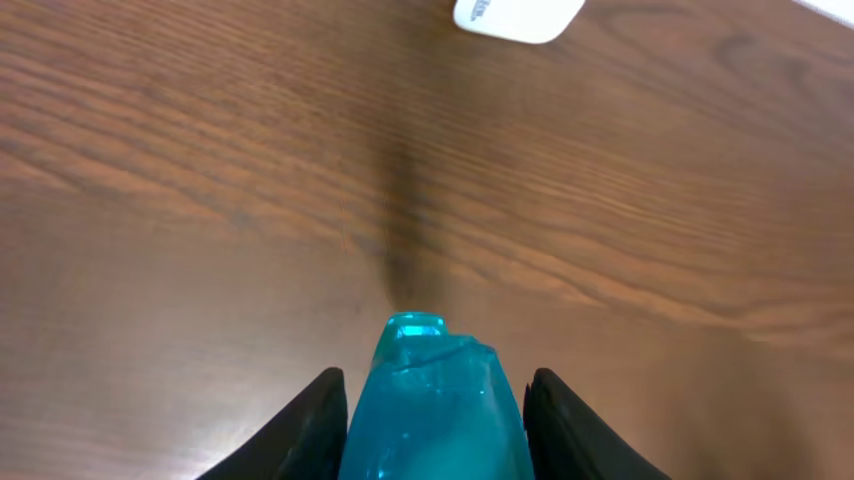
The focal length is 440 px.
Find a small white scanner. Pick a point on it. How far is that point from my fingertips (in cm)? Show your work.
Where the fingertips would meet: pixel (426, 394), depth ≈ 9.5 cm
Small white scanner: pixel (523, 20), depth ≈ 31.8 cm
Forward = object depth - fingertip depth = 31.8 - 9.5 = 22.3 cm
Right of the fingertips ≈ 7.0 cm
Down from the fingertips ≈ -19.7 cm
Straight-line distance = √(forward² + right² + down²) = √(22.3² + 7.0² + (-19.7)²) = 30.6 cm
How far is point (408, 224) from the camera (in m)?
0.31
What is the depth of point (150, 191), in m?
0.27
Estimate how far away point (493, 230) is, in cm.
32.3
